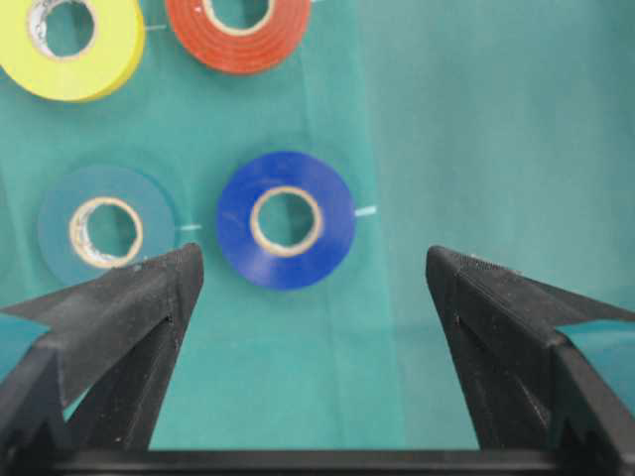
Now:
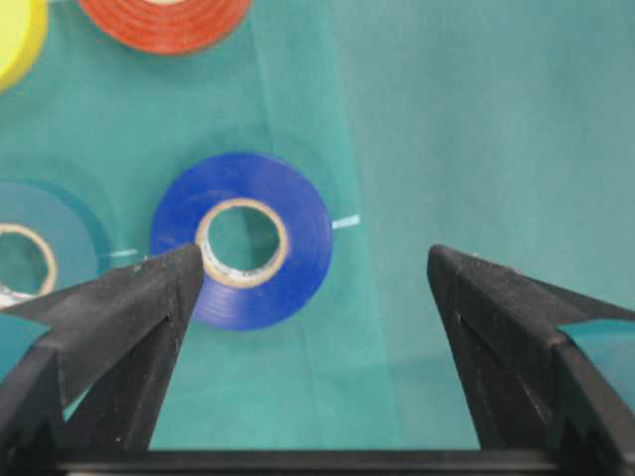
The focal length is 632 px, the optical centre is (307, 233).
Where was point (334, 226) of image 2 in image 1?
[356, 214]
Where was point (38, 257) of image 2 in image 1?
[128, 225]
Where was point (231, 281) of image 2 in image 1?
[274, 251]
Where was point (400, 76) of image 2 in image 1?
[413, 100]
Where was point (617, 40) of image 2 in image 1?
[585, 80]
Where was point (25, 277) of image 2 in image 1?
[113, 241]
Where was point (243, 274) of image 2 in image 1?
[284, 246]
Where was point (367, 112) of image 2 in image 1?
[387, 126]
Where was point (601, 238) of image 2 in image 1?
[568, 236]
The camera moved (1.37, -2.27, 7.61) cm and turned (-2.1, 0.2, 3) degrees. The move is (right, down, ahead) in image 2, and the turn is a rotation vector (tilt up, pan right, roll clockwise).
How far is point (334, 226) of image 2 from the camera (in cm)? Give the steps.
Same point in image 1: (356, 214)
Lens distortion: small
With the camera's turn undone = (356, 214) rotated by (2.1, -0.2, -3) degrees = (352, 188)
Shift in y = 188 - 226 = -38 px
Pixels from centre = 188 - 233 = -45 px
Depth = (focal length * move down - pixels from centre * move ahead) / shift = (632 * (-2.27) - (-45) * 7.61) / (-38) = (-1434.64 - (-342.45)) / (-38) = -1092.19 / (-38) = 28.7 cm
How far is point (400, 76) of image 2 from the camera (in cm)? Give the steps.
Same point in image 1: (413, 100)
Lens distortion: small
With the camera's turn undone = (413, 100) rotated by (2.1, -0.2, -3) degrees = (404, 70)
Shift in y = 70 - 76 = -6 px, too small to triangulate
Depth by eye ≈ 27.9 cm
